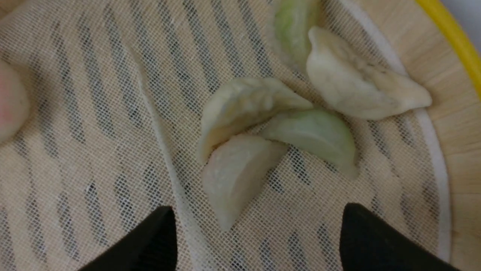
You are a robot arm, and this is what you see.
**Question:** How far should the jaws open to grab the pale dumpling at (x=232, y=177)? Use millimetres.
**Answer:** 29 mm

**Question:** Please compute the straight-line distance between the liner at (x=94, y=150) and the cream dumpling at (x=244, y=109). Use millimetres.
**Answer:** 72 mm

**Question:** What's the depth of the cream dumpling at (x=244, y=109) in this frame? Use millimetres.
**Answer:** 151 mm

